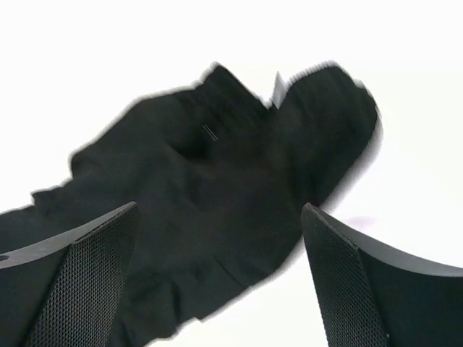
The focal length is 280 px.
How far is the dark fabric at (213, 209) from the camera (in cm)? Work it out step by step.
True size ≈ 25.0 cm
Endpoints: (130, 108), (268, 275)
Apparent size = √((268 - 130)² + (275 - 108)²) = 217 px
Distance from the camera = focal length · true size / apparent size = 280 · 25.0 / 217 = 32.3 cm
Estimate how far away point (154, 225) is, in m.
0.318
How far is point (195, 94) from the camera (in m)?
0.316
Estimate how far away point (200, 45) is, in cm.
32.9
